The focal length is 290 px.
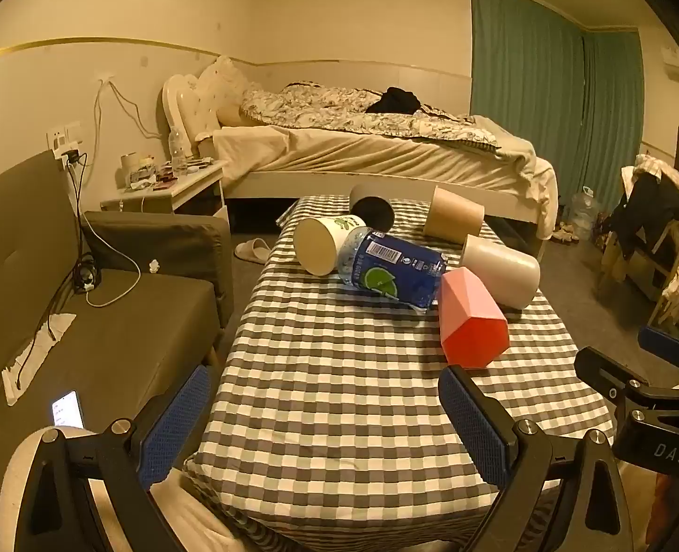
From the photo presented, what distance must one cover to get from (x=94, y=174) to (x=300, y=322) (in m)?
1.111

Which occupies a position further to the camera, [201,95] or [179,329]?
[201,95]

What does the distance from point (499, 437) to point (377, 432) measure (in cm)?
15.3

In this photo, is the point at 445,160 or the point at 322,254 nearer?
the point at 322,254

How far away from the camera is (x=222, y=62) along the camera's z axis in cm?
148.2

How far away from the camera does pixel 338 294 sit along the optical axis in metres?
0.330

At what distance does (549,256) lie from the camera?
62.31 inches

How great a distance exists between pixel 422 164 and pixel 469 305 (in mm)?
1206

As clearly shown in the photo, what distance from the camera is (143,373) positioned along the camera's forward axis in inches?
17.22

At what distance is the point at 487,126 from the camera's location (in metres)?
1.732

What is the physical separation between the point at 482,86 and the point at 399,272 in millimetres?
3018

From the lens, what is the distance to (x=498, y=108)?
2.272m

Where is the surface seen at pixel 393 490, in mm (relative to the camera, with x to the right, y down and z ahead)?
(39, 144, 153)

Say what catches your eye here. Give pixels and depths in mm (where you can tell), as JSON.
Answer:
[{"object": "tan cup", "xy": [453, 215], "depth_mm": 412}, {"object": "black-mouthed grey cup", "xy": [372, 208], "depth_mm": 430}, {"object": "blue plastic bottle", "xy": [395, 269], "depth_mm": 286}, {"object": "leaf-printed white cup", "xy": [325, 246], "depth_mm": 330}, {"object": "phone", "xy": [67, 407]}, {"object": "checked tablecloth", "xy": [334, 410], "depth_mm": 208}]

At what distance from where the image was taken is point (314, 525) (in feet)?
0.440

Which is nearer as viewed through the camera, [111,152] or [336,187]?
[111,152]

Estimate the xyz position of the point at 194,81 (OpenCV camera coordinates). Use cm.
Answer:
(-80.0, -111.7, 121.1)

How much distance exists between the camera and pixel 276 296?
320mm
